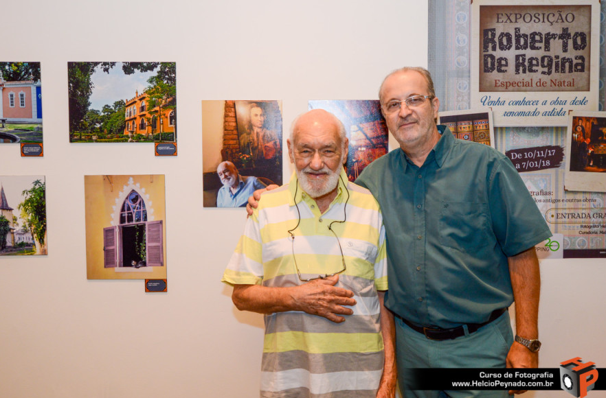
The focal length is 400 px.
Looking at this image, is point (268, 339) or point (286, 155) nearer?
point (268, 339)

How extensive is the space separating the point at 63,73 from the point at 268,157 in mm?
1176

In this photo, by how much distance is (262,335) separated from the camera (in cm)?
218

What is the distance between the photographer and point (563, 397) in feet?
7.22

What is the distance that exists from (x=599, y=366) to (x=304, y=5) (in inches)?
99.6

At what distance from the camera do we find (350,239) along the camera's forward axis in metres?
1.45

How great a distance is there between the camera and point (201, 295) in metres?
2.15

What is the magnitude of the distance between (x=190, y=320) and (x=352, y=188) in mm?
1216

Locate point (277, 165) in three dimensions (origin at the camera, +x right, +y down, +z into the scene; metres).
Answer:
(-0.14, -0.18, 2.13)

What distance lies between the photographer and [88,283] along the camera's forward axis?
2.14m

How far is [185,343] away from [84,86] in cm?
147

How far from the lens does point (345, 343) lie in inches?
56.2

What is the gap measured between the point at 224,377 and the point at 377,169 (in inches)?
55.2

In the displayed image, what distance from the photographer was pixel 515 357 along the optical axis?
1.48 metres

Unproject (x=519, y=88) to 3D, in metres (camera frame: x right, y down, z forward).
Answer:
(1.14, -0.58, 2.12)

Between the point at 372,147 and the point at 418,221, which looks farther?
the point at 372,147

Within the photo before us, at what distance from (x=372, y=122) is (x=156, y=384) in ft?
6.01

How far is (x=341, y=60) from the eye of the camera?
2102 millimetres

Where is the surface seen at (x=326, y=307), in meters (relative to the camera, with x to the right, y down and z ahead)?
(0.08, 0.37, 1.36)

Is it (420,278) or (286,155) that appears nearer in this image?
(420,278)

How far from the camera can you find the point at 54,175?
83.1 inches
